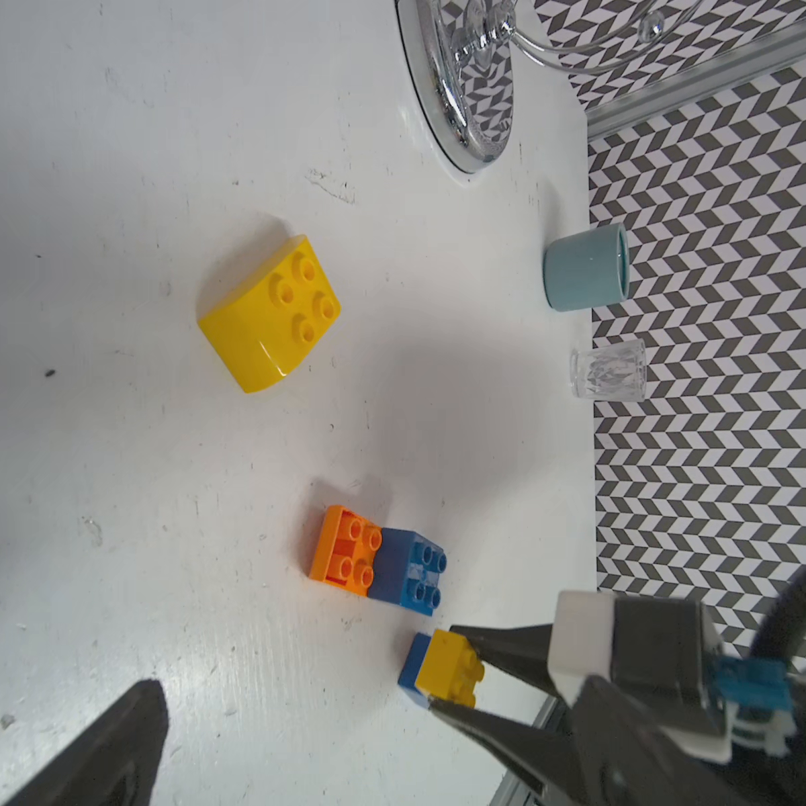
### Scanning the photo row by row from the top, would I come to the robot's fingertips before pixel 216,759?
yes

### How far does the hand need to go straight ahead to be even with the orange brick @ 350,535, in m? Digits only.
0.100

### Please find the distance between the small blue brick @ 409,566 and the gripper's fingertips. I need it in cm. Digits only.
12.1

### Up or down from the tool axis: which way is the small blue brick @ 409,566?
down

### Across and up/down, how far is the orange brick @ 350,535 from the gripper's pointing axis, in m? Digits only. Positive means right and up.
[0.005, -0.045]

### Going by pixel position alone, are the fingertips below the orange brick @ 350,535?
yes

